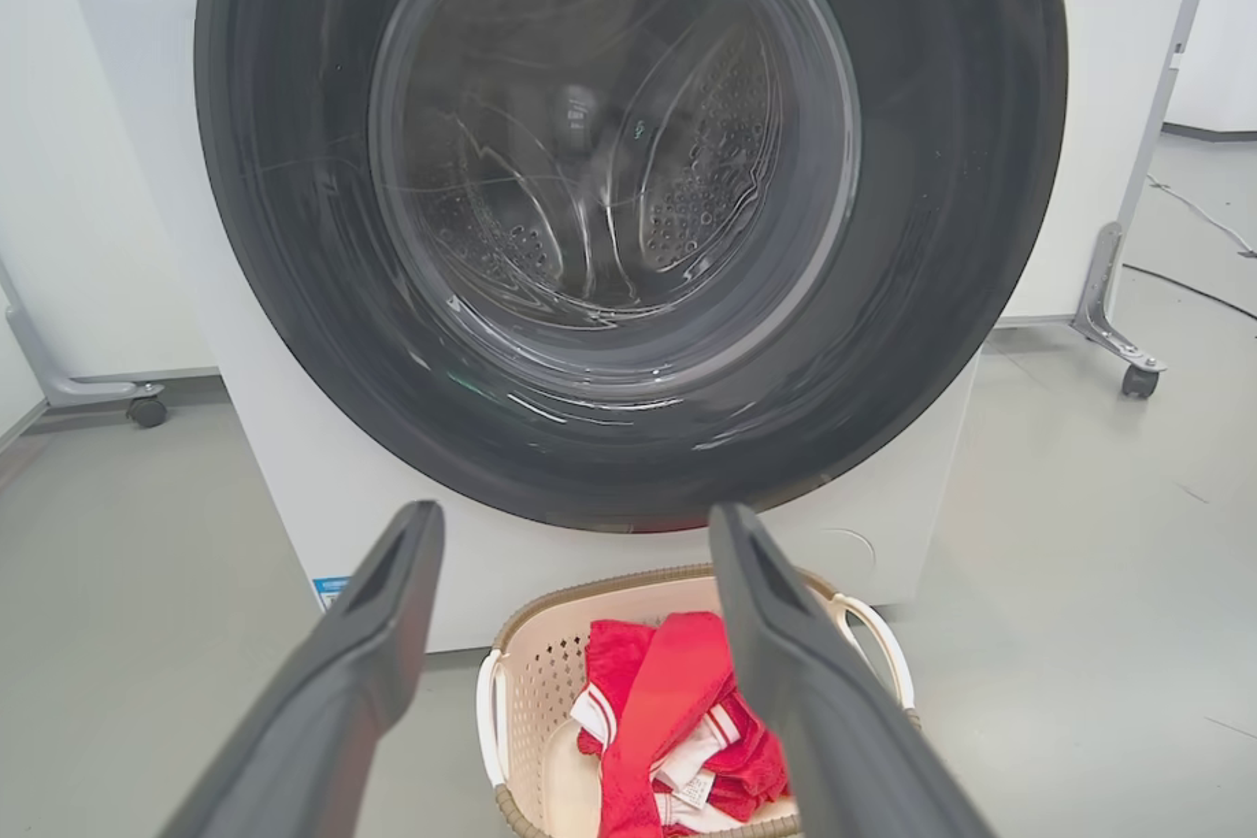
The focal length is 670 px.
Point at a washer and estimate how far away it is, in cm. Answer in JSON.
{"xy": [599, 182], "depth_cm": 47.5}
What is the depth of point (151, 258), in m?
1.00
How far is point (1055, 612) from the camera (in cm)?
67.7
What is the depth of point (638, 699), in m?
0.47
